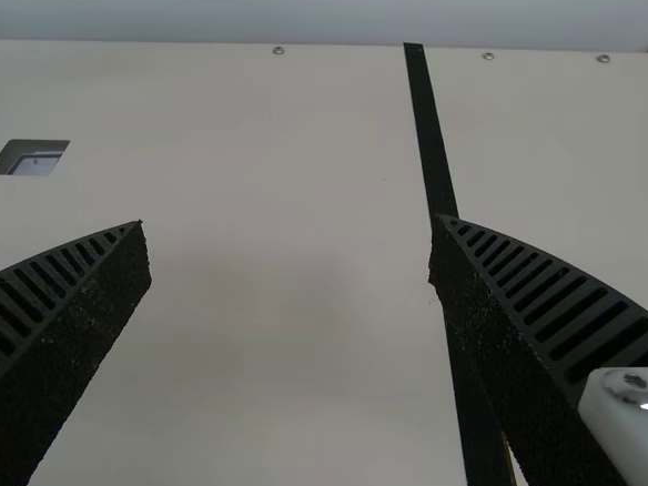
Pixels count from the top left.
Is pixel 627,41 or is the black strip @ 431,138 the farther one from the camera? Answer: Pixel 627,41 is farther.
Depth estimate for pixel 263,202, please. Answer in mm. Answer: Around 380 mm.
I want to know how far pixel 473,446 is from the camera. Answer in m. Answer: Looks like 0.263 m.
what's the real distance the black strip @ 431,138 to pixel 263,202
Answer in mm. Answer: About 184 mm.
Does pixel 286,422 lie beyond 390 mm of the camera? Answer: No.
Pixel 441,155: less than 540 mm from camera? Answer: Yes.
